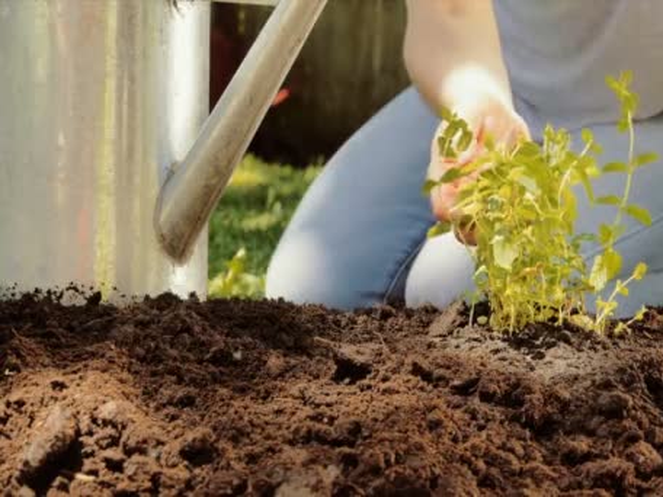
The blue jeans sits 3.10 meters from the camera.
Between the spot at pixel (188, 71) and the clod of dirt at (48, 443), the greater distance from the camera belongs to the spot at pixel (188, 71).
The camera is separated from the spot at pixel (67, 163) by 2.19 meters.
